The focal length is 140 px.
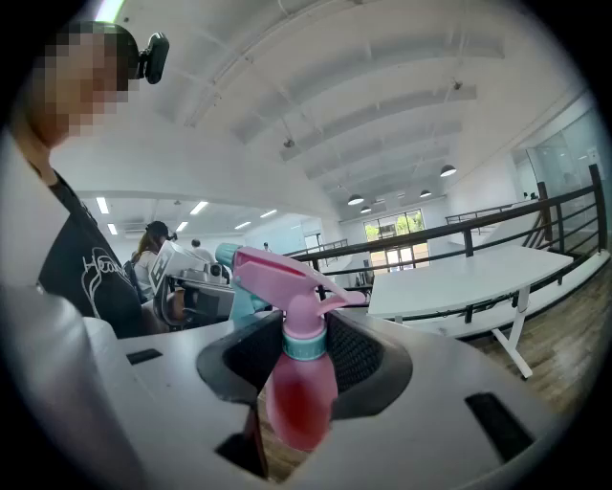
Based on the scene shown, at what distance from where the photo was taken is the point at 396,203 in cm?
606.6

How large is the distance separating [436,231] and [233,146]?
3562 millimetres

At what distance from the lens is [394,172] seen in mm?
5115

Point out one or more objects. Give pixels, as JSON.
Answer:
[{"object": "pink spray bottle", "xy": [299, 383]}]

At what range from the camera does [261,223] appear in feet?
22.213

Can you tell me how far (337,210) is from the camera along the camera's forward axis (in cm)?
731.3

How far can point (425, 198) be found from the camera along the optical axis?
225.41 inches

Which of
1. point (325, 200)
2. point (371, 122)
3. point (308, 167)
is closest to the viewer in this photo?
point (371, 122)

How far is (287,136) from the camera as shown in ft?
7.254

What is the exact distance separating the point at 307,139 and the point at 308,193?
197.1cm

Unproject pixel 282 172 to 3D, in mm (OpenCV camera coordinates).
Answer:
(-692, -2015, 3869)

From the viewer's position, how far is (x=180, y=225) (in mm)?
4414

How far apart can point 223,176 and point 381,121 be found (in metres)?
3.999

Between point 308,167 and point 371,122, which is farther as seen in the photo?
point 308,167

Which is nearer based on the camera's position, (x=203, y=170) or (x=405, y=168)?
(x=203, y=170)

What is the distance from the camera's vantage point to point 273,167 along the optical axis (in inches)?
141.25

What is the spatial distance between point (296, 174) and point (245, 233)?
14.012 feet

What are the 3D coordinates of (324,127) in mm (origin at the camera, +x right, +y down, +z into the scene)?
(446, -2867, 3018)
